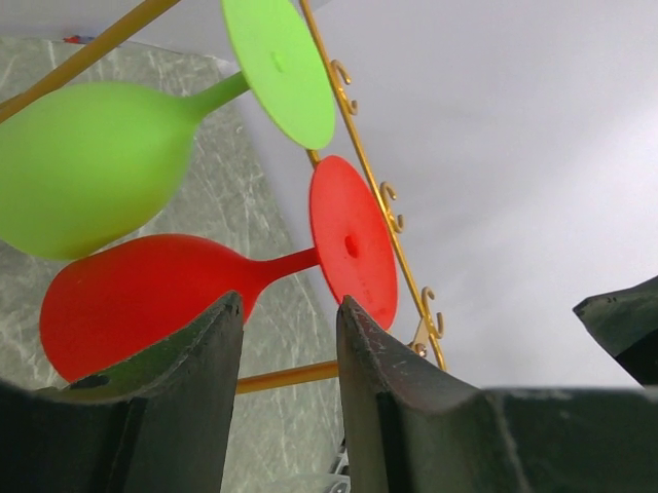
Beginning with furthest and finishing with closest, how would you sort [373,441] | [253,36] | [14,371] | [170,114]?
1. [14,371]
2. [170,114]
3. [253,36]
4. [373,441]

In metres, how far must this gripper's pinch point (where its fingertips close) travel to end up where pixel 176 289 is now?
0.077

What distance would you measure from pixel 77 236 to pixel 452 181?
25.04 inches

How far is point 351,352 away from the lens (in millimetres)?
99

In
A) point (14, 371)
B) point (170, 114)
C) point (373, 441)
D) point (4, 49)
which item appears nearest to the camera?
point (373, 441)

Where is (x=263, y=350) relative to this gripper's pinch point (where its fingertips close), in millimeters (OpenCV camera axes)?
(-85, 139, 515)

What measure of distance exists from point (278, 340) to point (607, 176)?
0.555 metres

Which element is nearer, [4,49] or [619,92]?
[4,49]

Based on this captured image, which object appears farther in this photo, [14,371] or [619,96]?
[619,96]

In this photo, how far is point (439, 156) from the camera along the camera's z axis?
74.3 cm

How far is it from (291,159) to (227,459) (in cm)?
51.4

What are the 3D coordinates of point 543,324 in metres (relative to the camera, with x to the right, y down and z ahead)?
(0.365, 0.132, 0.771)

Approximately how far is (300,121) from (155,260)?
9.7cm

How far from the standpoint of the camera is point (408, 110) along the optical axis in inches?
28.96

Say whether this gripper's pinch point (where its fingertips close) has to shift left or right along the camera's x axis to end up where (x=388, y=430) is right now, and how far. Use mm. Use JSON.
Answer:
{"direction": "right", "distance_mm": 21}

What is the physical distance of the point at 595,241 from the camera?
70.5 centimetres

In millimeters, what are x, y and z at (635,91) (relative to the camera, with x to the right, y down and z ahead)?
(424, -214, 631)

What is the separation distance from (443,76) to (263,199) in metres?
0.357

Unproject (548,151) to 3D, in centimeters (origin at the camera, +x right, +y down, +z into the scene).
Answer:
(33.2, -14.4, 68.7)

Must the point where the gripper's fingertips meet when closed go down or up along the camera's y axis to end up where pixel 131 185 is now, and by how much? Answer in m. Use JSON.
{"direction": "up", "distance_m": 0.046}

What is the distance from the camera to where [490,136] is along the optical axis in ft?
2.321

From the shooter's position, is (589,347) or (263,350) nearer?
(263,350)

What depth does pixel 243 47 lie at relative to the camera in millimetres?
145

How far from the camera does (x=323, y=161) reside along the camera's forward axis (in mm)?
171

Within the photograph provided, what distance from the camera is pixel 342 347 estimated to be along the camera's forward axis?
116 mm

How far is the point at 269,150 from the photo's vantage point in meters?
0.829

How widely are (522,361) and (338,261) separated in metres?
0.748
